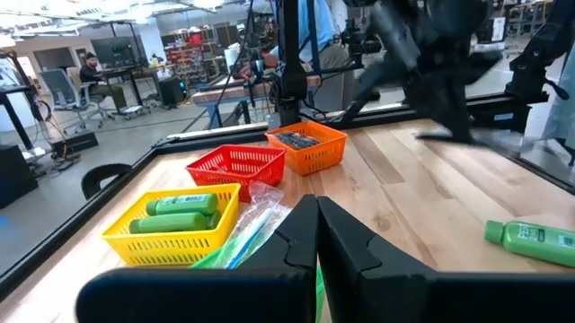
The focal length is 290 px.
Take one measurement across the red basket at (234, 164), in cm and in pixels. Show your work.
Real span: about 16.5 cm
Edge pixels: (186, 168), (282, 176)
Apparent span = sqrt((282 - 186)^2 + (176 - 168)^2) = 96 px
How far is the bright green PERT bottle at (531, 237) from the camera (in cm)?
29.9
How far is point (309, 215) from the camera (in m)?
0.09
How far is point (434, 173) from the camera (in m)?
0.47
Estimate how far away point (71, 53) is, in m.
3.92
